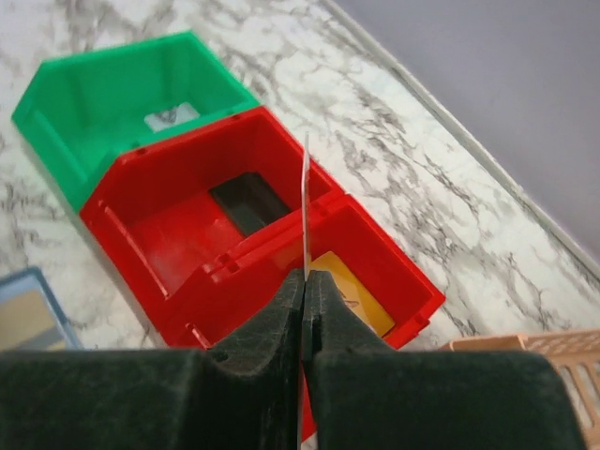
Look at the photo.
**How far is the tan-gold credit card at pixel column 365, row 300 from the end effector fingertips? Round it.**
Approximately 23 centimeters.

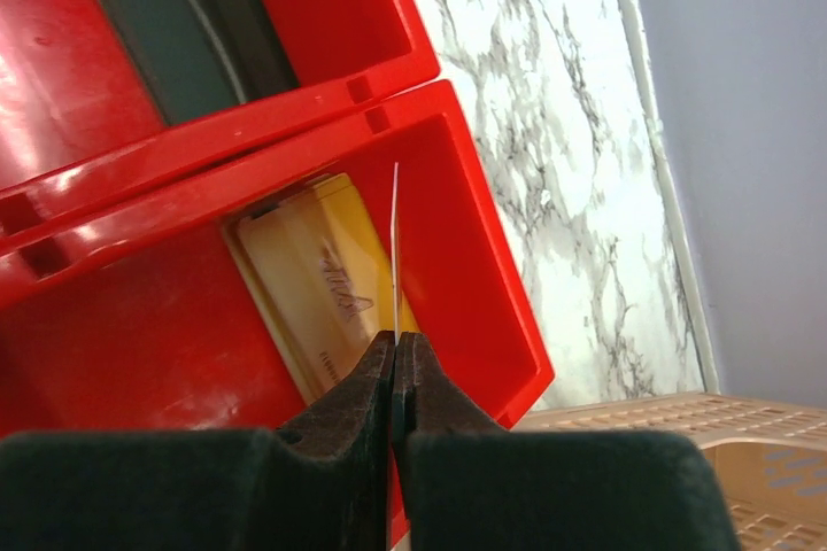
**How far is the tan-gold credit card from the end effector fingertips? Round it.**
Approximately 7 centimeters.

